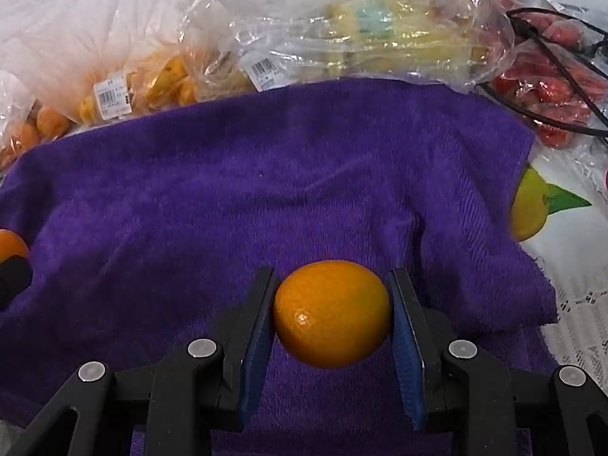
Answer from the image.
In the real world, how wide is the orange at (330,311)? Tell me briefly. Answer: About 3.3 cm, judging by the image.
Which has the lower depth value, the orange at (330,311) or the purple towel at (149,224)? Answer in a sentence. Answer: The nearer one is the orange.
